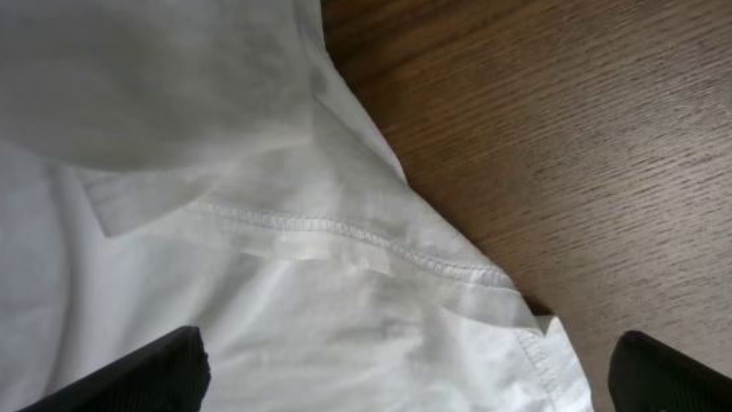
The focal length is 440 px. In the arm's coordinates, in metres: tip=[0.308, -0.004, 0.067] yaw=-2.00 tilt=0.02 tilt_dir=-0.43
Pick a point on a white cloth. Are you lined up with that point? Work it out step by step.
White cloth: at (270, 241)
Going straight down, the gripper lands at: (409, 206)
Offset right in the image ~ -0.054 m
Offset up in the image ~ -0.016 m
Image right, in the arm's axes = (cos(yaw), sin(yaw)) = (cos(-2.00), sin(-2.00)) = (-0.416, -0.909)
Image up, in the arm's axes = (-sin(yaw), cos(yaw)) = (0.909, -0.416)
Move = offset right * image right + offset up * image up = -0.054 * (-0.416, -0.909) + (-0.016) * (0.909, -0.416) = (0.008, 0.056) m
Target = tip + move = (0.308, -0.004) + (0.008, 0.056) = (0.316, 0.052) m
Length of the move = sqrt(0.008**2 + 0.056**2) = 0.057 m
Lined up (within 0.02 m)? 0.057 >= 0.02, so no
